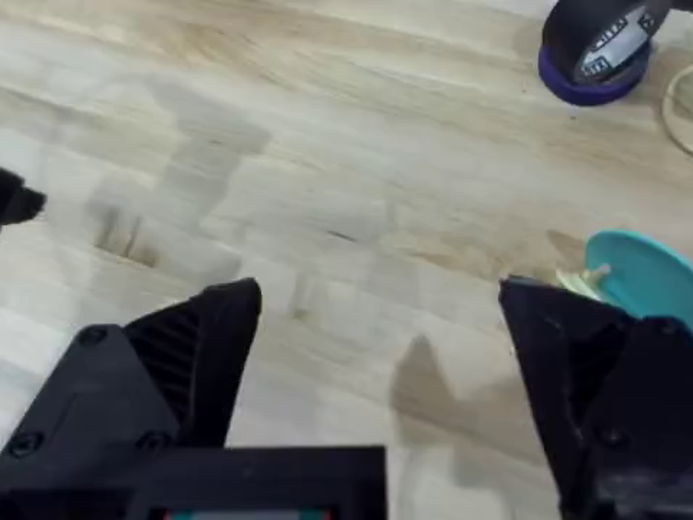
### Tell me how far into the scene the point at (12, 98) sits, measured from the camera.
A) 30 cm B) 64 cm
B)

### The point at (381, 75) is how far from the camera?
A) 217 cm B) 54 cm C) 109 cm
B)

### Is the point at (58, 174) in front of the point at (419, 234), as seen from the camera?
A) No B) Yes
A)

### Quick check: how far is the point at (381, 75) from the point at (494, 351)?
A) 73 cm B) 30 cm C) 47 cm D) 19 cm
B)

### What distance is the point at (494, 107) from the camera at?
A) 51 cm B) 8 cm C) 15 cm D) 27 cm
A)

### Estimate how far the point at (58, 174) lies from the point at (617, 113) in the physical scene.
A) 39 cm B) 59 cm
B)

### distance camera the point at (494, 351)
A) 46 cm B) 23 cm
A)

